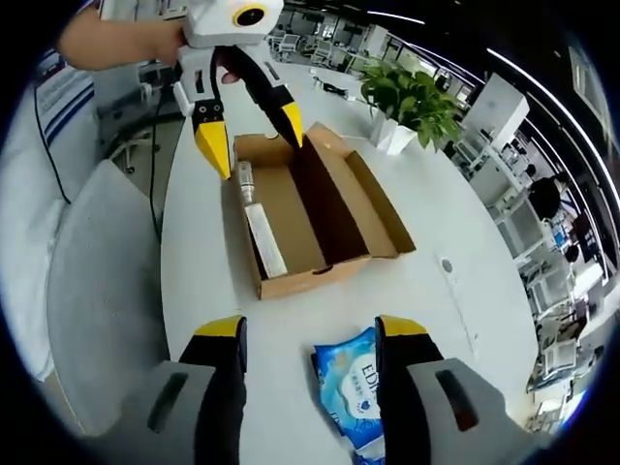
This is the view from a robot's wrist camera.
Which sits in front relative to the camera, pixel <442, 317> or the blue wipes pack seen at <356, 386>?
The blue wipes pack seen at <356, 386>.
From this vantage point, how far off is the potted plant seen at <412, 97>?
40.9cm.
Depth to pixel <292, 383>, please.
23.0cm.
